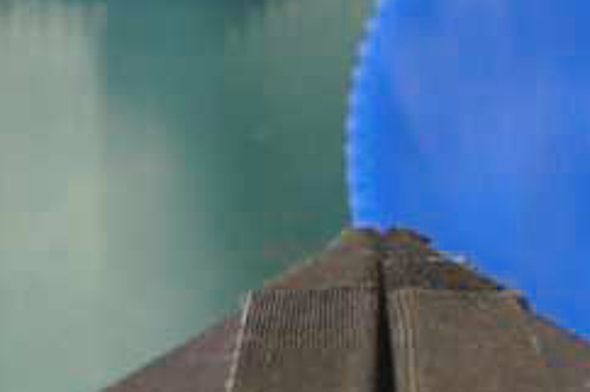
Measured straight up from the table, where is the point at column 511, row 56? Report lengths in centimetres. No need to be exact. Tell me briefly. Its height is 5cm.
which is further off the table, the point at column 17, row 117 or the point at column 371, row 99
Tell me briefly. The point at column 371, row 99 is higher.
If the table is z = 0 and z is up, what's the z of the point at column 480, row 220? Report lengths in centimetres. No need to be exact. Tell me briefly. Its height is 5cm.
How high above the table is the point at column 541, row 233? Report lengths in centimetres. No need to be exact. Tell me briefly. Its height is 5cm.
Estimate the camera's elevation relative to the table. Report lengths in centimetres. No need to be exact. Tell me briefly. The camera is at 28cm.
